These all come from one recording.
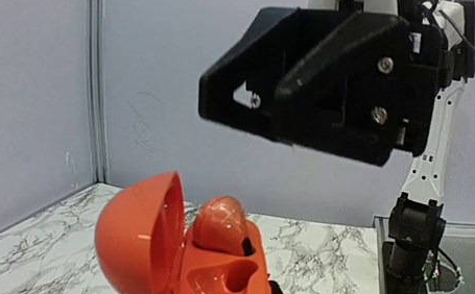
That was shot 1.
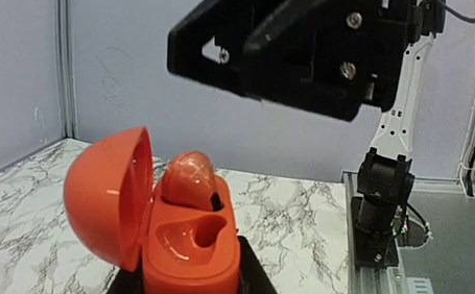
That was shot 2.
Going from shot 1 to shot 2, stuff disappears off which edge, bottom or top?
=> Top
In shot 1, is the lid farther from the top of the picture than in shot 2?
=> Yes
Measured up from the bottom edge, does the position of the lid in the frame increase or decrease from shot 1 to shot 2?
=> Increase
